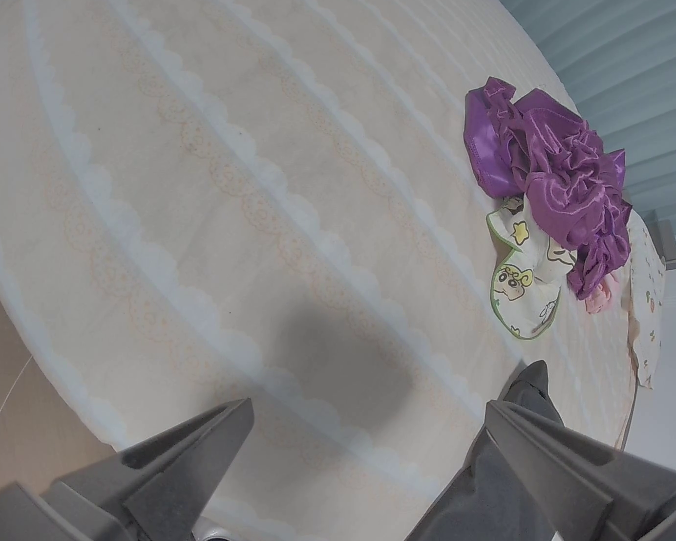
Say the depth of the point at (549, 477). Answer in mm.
41 millimetres
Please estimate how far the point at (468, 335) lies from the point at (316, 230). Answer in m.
0.14 metres
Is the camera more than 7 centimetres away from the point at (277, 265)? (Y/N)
Y
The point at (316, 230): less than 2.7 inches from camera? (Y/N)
N
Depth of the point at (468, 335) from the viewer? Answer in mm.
184 millimetres
